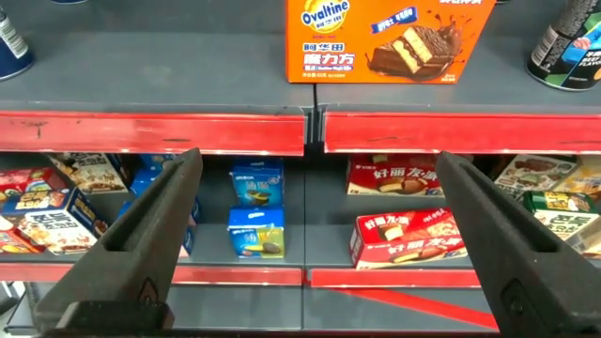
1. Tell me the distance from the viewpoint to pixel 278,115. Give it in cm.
It's roughly 31.8 centimetres from the lens.
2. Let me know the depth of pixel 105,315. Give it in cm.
About 6.0 centimetres from the camera.
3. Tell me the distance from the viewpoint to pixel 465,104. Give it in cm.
Close to 30.8 centimetres.
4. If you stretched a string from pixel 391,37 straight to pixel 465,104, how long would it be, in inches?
Roughly 4.1 inches in a straight line.
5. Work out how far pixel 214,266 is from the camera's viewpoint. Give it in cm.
Looks like 60.7 centimetres.
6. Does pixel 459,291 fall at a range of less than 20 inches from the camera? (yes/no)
No
